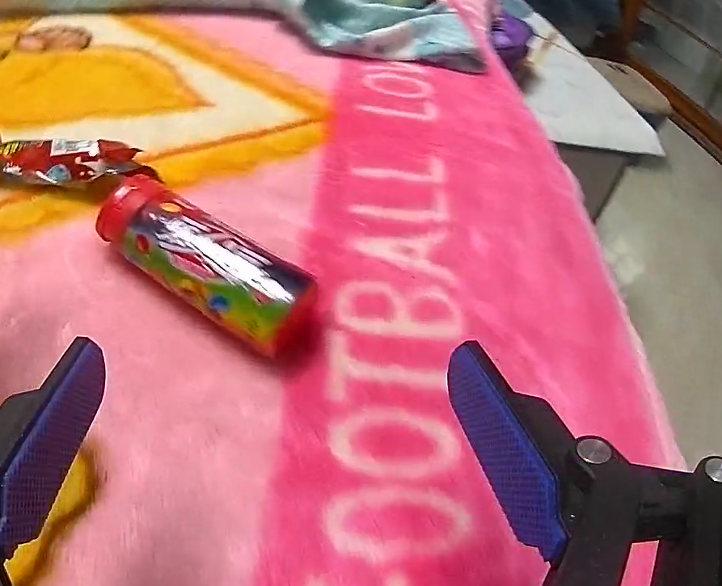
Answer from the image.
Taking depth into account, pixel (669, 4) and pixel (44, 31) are 244.5 cm apart.
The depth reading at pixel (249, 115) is 27.4 cm.
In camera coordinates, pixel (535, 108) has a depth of 64.0 cm.
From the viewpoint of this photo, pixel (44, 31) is 31.2 cm away.
